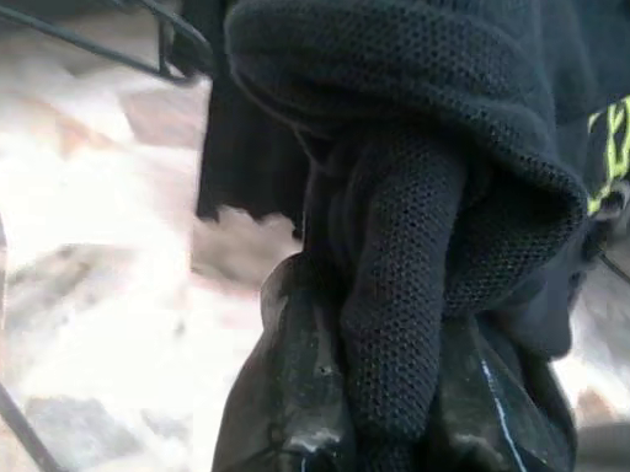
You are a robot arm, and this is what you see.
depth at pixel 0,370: 84.8 centimeters
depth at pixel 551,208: 6.6 centimeters
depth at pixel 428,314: 6.1 centimeters
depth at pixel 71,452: 80.2 centimeters
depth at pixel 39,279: 95.8 centimeters
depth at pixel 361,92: 6.3 centimeters
